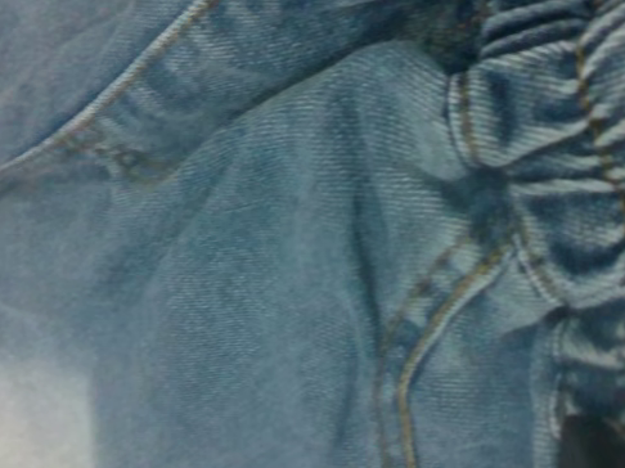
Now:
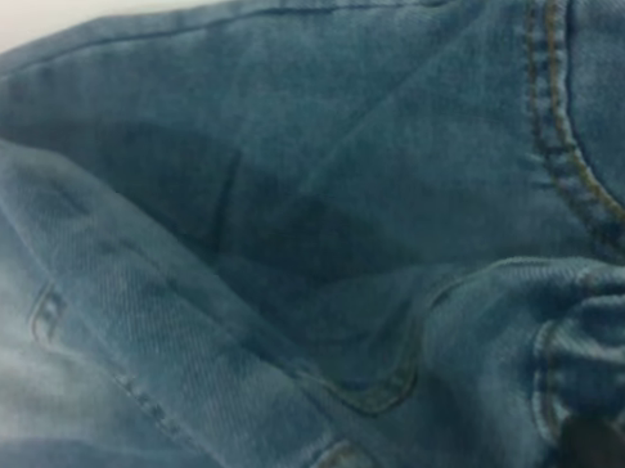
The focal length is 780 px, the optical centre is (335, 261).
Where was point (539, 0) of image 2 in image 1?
out of view
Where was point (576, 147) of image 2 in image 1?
out of view
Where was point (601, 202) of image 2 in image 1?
out of view
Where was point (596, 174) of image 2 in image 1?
out of view
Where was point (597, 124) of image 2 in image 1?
out of view
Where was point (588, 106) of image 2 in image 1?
out of view
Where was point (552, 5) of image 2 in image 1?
out of view
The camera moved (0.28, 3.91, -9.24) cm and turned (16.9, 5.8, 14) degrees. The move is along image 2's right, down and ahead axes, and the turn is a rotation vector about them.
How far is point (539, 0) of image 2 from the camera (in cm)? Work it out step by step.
In image 1: out of view, so can't triangulate
Depth by eye ≈ 23.8 cm
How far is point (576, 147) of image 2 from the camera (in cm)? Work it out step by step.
In image 1: out of view, so can't triangulate
Depth by eye ≈ 22.4 cm
